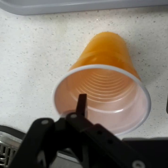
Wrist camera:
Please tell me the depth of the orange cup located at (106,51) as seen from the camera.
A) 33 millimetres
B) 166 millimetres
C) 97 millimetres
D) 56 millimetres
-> B)
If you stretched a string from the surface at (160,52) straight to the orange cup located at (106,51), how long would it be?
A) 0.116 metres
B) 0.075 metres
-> A)
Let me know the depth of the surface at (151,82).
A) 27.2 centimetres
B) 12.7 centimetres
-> A)
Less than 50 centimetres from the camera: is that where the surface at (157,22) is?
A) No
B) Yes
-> B)
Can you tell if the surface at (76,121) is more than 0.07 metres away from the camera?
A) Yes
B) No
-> A)
